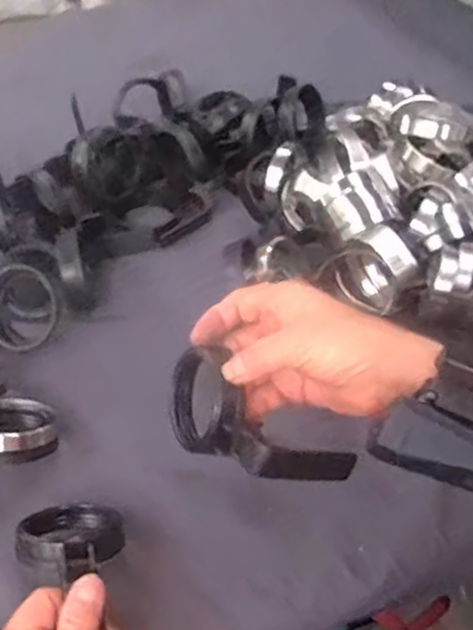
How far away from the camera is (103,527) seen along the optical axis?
1.395 feet

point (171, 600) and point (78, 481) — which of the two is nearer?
point (171, 600)

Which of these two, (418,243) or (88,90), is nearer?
(418,243)

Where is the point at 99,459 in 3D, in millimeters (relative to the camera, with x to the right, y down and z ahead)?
(-109, 115, 506)

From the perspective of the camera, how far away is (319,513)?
17.85 inches

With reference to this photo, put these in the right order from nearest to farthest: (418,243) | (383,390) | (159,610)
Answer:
(383,390), (159,610), (418,243)

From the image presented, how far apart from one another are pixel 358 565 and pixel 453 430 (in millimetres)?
141

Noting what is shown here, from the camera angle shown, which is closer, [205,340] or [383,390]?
[383,390]

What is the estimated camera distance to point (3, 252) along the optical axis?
59.2cm

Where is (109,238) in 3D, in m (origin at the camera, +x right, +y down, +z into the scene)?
(-0.126, -0.072, 0.665)

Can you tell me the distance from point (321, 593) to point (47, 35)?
853mm

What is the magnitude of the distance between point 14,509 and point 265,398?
0.211 meters

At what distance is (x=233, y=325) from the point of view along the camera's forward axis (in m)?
0.431

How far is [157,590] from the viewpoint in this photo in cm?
42.8

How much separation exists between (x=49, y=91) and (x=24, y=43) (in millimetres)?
65

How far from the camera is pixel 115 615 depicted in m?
0.420

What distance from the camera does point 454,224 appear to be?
1.912 feet

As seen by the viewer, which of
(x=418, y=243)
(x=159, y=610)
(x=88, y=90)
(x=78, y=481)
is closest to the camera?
(x=159, y=610)

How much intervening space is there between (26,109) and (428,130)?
607 millimetres

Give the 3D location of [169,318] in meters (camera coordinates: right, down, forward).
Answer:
(-0.063, 0.005, 0.619)

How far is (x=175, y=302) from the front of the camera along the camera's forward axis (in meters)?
0.634

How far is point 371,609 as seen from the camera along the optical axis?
16.37 inches

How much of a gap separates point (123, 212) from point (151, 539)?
1.232 feet
